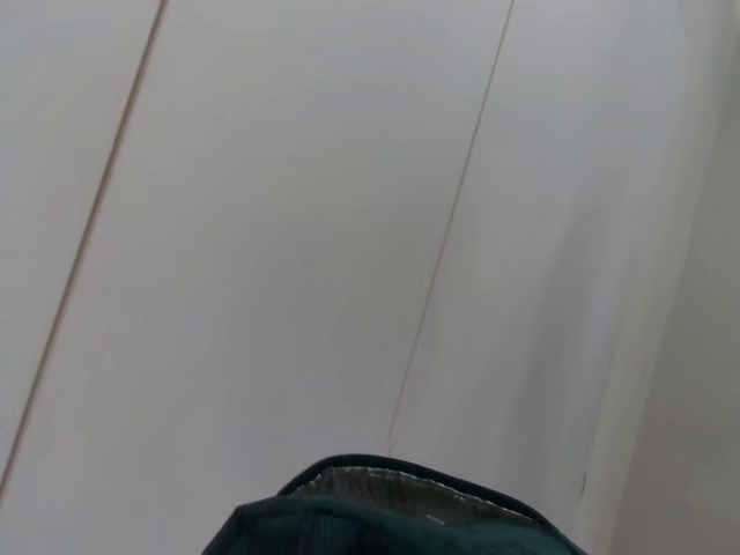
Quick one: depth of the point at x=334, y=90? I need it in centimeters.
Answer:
Estimated at 52cm.
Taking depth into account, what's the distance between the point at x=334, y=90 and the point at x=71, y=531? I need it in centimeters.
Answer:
I get 34cm.
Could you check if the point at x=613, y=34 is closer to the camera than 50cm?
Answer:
no
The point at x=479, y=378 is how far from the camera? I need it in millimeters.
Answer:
816mm or so.
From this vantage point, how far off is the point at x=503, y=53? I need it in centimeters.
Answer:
Estimated at 72cm.
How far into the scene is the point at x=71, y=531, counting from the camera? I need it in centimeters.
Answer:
40cm.
